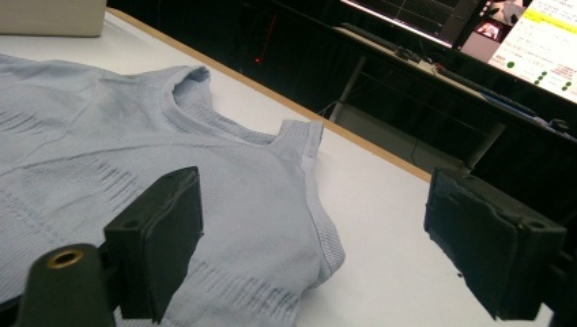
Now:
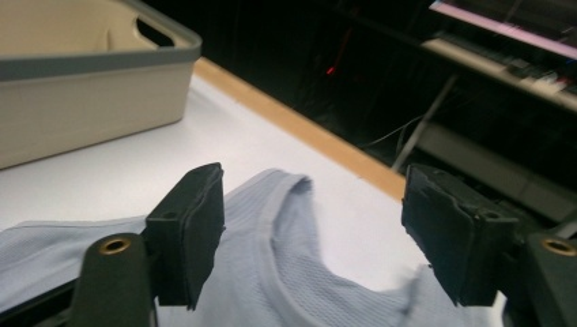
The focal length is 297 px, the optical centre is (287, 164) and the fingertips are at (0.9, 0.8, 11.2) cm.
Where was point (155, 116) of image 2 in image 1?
[75, 25]
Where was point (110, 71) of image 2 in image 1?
out of view
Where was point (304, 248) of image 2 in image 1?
[199, 103]
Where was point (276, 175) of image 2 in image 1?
[182, 67]
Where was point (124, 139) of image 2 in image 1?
[43, 37]
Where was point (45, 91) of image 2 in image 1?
out of view
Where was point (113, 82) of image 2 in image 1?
out of view
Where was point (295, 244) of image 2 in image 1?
[193, 100]
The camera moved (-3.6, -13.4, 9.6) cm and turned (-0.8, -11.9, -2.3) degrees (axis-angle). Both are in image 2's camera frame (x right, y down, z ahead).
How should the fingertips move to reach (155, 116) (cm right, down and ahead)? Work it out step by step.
Match in image 1: (75, 25)
Lens distortion: small
Without the rotation = (75, 25) rotated by (0.8, 11.9, 2.3) degrees = (161, 29)
Shift in y = 29 − 116 = -87 px
Pixels from centre = 29 − 164 = -135 px
Depth = (focal length × move down − pixels from centre × move ahead) / shift = (297 × (-13.4) − (-135) × 9.6) / (-87) = (-3979.8 − (-1296)) / (-87) = -2683.8 / (-87) = 30.8 cm
Right of the camera = (x − centre x) × depth / focal length = (155 − 287) × 30.8 / 297 = -13.7 cm
Down from the camera = (y − centre y) × depth / focal length = (116 − 164) × 30.8 / 297 = -5.0 cm
Offset = (right, down, depth) − fingertips = (-13.7, -5.0, 30.8) − (0.9, 0.8, 11.2) = (-14.6, -5.8, 19.6) cm
Between the fingers? no
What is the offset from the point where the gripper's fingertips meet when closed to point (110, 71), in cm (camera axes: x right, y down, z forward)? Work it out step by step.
Match in image 1: out of view, so can't triangulate
Depth by eye ≈ 23.2 cm
Right of the camera ≈ -13.9 cm
Down from the camera ≈ -7.4 cm
Offset = (right, down, depth) − fingertips = (-13.9, -7.4, 23.2) − (0.9, 0.8, 11.2) = (-14.8, -8.2, 12.0) cm
Between the fingers? no
